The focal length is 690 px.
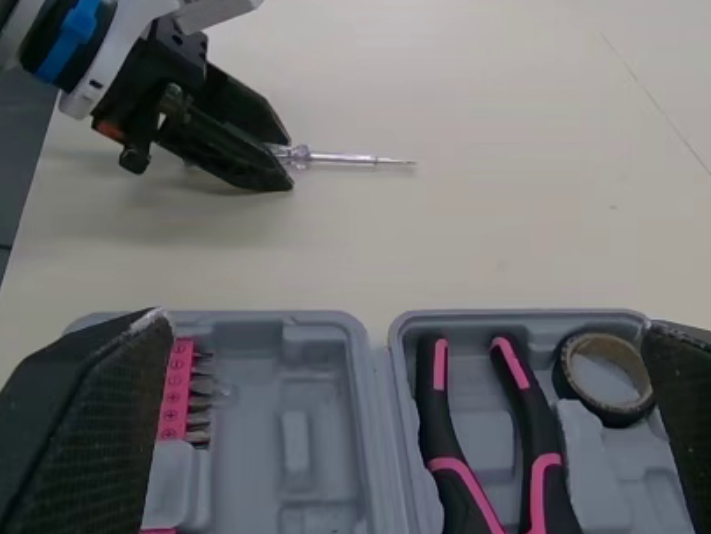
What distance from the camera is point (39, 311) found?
295mm

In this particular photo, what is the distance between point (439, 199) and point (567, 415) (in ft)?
0.479

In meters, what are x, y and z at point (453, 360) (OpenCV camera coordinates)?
(0.040, 0.039, 0.283)

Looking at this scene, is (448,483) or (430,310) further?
(430,310)

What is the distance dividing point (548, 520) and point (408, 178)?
20.5 centimetres

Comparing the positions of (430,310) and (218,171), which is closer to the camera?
(430,310)

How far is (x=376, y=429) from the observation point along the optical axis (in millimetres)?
244

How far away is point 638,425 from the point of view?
267 millimetres

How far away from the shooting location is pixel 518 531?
0.771ft

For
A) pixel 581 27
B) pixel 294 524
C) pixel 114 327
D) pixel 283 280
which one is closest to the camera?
pixel 114 327

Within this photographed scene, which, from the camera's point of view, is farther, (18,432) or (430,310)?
(430,310)

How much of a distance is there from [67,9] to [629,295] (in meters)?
0.287

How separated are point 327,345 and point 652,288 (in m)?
0.171

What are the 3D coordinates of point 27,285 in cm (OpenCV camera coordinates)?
(-14.6, 0.8, 30.3)

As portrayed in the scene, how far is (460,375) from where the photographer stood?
27.8 centimetres

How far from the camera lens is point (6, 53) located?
0.299 metres

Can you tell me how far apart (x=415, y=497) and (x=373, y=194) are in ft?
0.591

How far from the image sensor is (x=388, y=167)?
0.383 metres

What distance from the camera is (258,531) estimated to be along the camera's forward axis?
0.224 m

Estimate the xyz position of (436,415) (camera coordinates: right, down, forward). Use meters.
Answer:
(0.030, 0.056, 0.255)

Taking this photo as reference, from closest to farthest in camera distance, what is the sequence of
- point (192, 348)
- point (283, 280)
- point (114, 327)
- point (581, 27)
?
point (114, 327), point (192, 348), point (283, 280), point (581, 27)

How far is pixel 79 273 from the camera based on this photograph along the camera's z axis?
1.017 feet

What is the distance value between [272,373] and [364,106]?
0.212m
